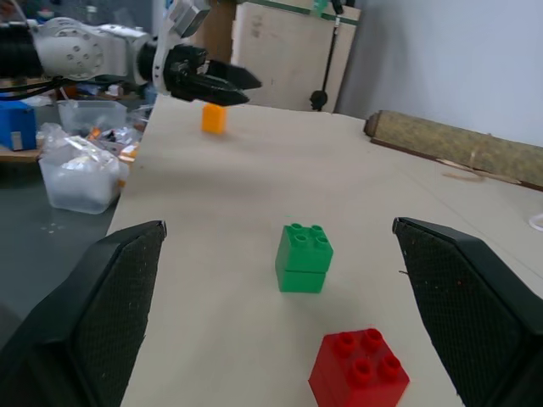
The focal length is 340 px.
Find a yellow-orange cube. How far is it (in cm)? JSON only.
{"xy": [214, 118], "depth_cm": 52.7}
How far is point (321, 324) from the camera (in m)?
0.219
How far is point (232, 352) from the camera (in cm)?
18.9
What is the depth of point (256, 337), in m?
0.201
